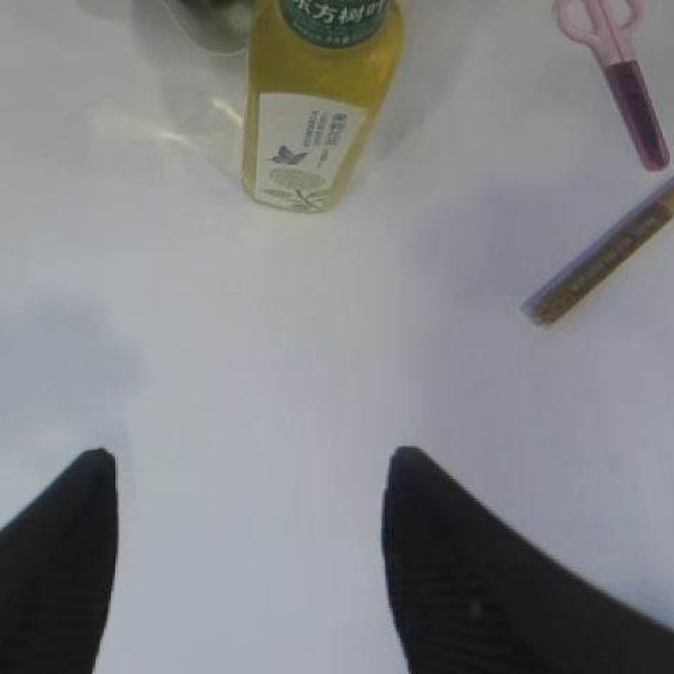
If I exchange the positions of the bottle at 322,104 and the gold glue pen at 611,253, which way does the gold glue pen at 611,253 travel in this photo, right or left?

Left.

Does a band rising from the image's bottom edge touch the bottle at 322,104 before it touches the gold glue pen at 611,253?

No.

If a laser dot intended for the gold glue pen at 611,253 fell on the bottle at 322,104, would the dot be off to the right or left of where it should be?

Left.

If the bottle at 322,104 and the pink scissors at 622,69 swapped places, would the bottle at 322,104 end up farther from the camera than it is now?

Yes.

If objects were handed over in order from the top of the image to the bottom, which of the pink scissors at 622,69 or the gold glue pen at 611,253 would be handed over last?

The gold glue pen.

